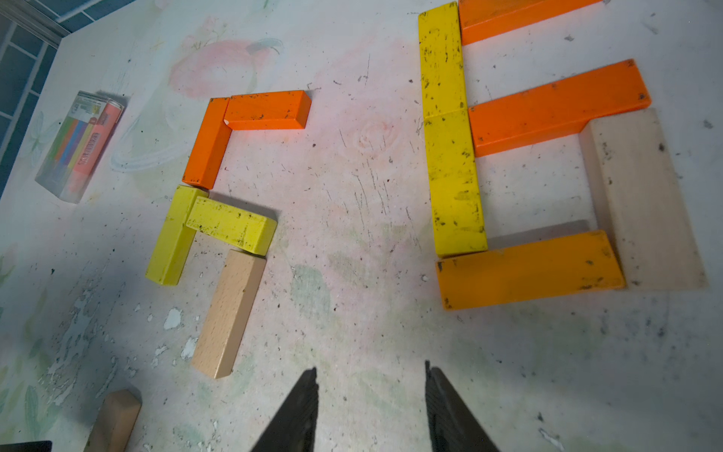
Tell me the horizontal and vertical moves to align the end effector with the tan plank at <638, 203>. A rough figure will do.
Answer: right: 138mm, then up: 43mm
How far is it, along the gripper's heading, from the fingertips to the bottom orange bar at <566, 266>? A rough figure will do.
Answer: about 50mm
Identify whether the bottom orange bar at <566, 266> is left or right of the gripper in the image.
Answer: right
